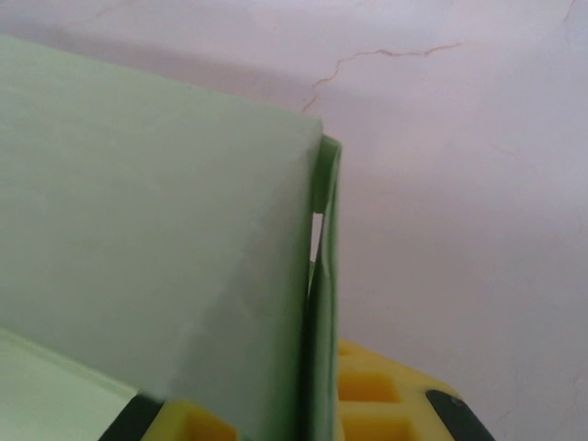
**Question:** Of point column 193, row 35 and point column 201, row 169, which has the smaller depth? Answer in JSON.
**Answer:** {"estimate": "point column 201, row 169"}

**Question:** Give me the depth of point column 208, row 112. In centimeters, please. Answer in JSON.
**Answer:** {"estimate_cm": 17.7}

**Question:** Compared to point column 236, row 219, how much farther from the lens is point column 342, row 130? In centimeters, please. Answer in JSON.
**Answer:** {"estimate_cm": 2.9}

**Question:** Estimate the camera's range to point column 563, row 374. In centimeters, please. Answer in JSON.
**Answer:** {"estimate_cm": 14.8}

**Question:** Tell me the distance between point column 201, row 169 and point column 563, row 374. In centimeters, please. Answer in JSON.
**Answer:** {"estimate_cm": 17.6}

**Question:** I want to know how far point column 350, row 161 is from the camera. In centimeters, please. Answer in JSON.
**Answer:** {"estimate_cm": 17.4}

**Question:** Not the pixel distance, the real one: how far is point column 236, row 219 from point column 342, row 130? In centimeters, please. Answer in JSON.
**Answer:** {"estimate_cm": 7.2}

